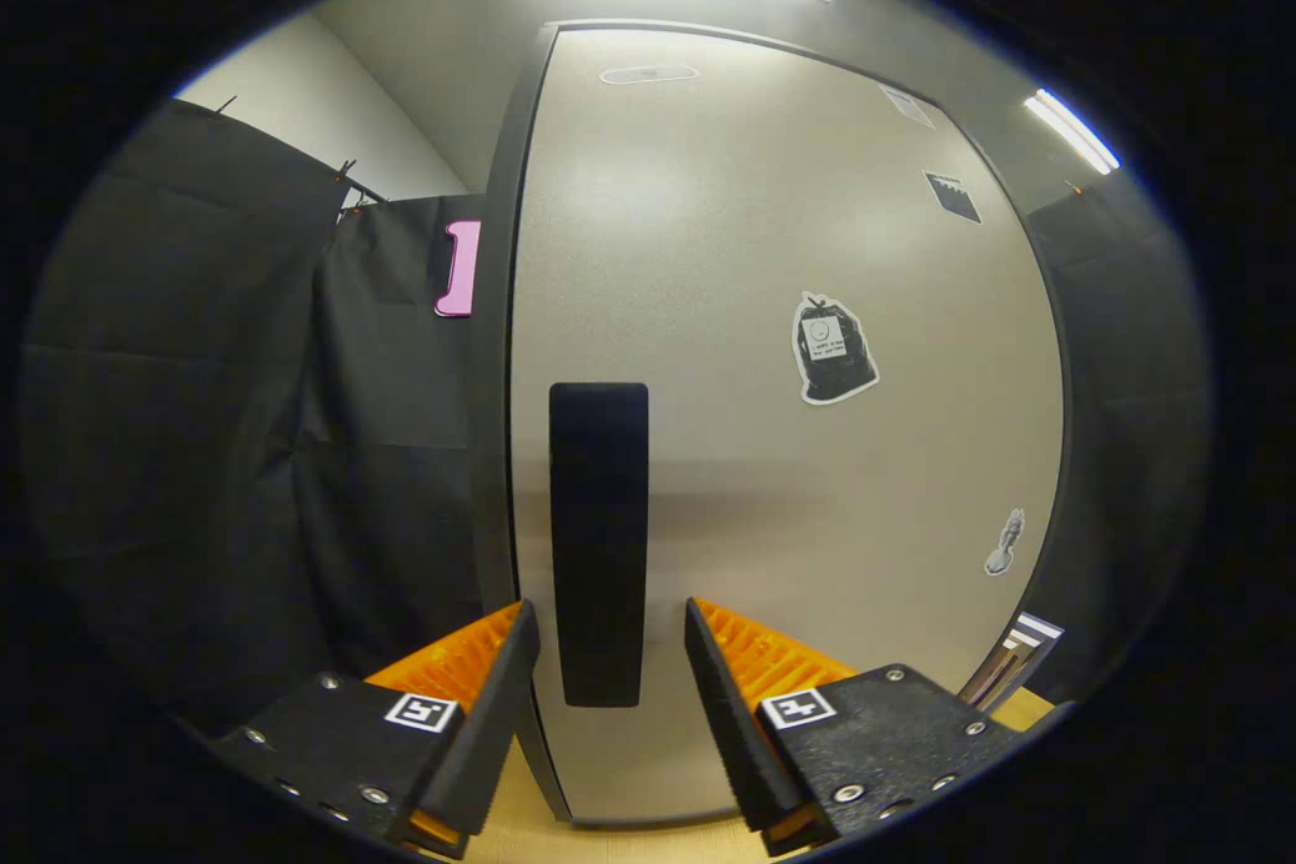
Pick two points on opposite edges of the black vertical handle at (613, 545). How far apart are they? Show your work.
Real span ≈ 3.3 cm
Endpoints: (552, 545), (647, 545)
Apparent span = 647 - 552 = 95 px
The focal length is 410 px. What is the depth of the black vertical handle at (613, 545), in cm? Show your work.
Distance = focal length × real span / apparent span = 410 × 3.3 / 95 = 14.2 cm
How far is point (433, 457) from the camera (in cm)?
77.1
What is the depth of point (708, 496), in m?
0.149
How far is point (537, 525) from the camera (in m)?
0.146
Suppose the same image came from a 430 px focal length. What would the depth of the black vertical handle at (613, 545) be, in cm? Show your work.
Distance = focal length × real span / apparent span = 430 × 3.3 / 95 = 14.9 cm
